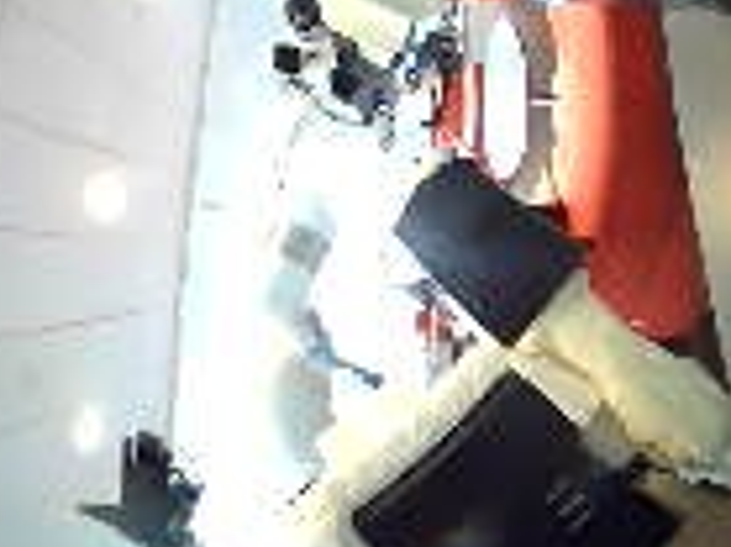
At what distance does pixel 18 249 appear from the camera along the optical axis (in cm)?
152.3

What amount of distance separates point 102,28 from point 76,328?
1.938m

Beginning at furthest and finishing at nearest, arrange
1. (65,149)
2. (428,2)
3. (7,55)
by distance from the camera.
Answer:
(65,149) → (7,55) → (428,2)

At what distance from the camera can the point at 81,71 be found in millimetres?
1691

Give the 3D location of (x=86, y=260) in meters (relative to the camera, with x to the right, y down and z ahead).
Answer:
(-1.649, 0.019, 2.054)

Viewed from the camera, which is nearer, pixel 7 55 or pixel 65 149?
pixel 7 55

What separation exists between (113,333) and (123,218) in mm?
808

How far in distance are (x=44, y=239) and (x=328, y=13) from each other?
2173 millimetres

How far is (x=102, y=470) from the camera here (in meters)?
2.374

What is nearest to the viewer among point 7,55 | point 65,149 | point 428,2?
point 428,2

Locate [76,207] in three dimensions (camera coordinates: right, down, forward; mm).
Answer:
(-1655, -288, 1896)

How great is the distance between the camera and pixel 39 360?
69.21 inches

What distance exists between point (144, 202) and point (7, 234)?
1.199 meters

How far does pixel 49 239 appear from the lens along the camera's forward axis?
1.728 metres

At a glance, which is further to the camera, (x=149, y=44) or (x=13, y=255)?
(x=149, y=44)

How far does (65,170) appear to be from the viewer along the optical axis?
5.750 feet

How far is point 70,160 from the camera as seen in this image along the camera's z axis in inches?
70.06

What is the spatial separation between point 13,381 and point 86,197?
1.157 m

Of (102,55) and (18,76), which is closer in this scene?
(18,76)

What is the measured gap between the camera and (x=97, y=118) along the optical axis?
191.7 centimetres

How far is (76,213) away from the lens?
6.251 ft

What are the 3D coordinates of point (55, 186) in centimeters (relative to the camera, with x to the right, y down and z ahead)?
(-166.9, -37.5, 170.2)

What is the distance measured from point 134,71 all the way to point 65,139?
0.851 metres
